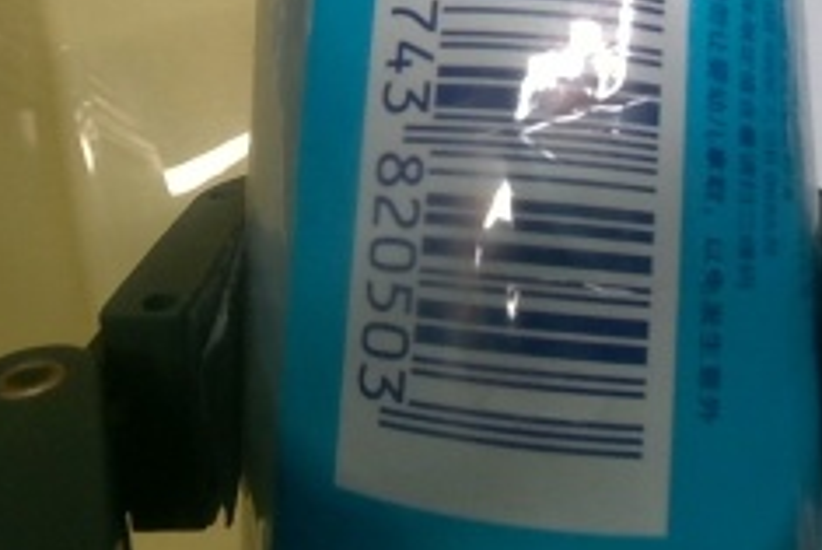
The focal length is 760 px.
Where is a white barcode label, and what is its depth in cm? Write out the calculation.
Pixel: (508, 394)
Opposite edges: (366, 131), (680, 152)
Size in pixels = √((680 - 366)² + (152 - 131)²) = 315 px
Physical size ≈ 2.8 cm
Depth = focal length · physical size / size in pixels = 760 · 2.8 / 315 = 6.8 cm
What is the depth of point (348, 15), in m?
0.07
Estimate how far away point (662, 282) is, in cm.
6.5
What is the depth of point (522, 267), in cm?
6.4
